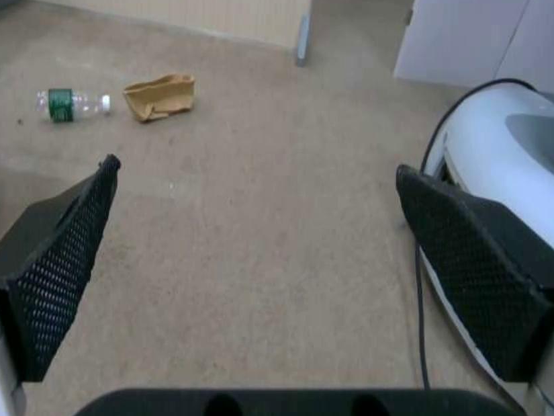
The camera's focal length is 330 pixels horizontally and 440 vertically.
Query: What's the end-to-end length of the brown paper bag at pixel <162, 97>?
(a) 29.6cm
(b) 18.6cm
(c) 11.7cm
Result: b
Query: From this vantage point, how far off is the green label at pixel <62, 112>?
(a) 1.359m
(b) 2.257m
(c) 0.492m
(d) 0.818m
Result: d
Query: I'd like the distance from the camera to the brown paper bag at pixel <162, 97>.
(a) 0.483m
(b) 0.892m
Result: b
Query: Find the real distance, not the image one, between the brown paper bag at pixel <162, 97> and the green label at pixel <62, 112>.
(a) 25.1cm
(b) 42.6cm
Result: a
